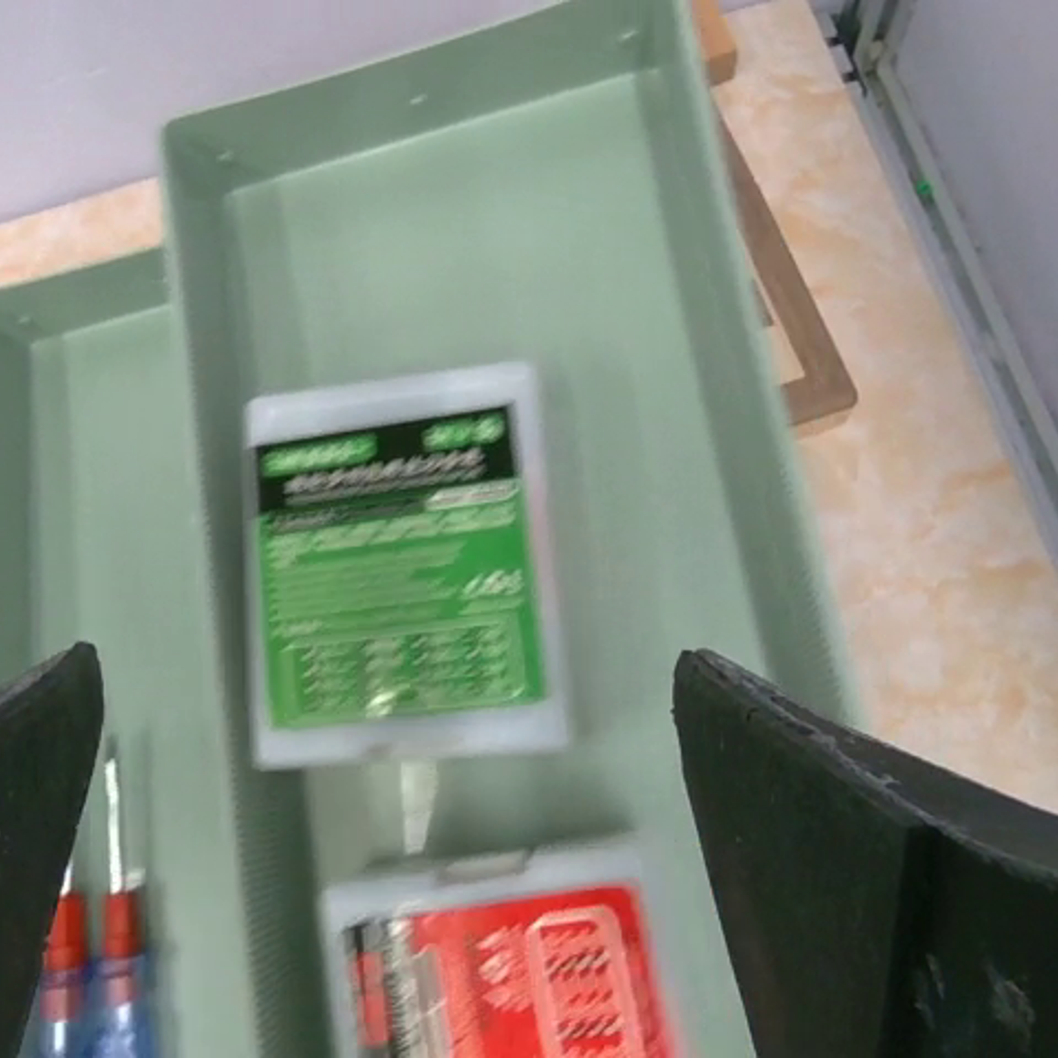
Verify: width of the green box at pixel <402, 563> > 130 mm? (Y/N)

N

